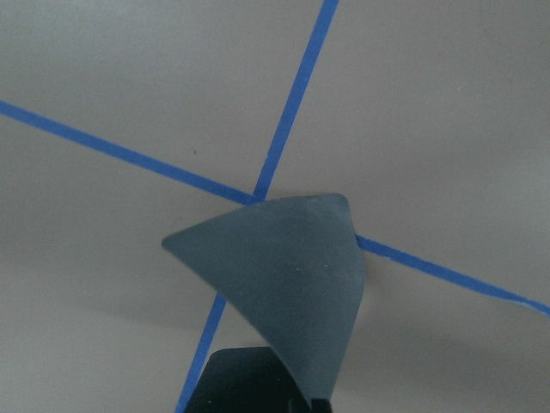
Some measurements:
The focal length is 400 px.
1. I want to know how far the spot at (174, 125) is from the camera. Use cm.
approximately 29.8 centimeters
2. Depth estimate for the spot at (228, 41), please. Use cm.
approximately 28.5 centimeters
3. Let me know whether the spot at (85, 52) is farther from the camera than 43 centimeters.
no
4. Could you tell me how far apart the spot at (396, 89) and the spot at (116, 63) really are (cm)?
approximately 20.5 centimeters
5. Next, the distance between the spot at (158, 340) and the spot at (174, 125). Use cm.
approximately 18.0 centimeters
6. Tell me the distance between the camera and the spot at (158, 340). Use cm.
approximately 33.7 centimeters
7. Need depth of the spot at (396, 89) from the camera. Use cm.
approximately 28.9 centimeters
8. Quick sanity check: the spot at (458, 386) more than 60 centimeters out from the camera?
no
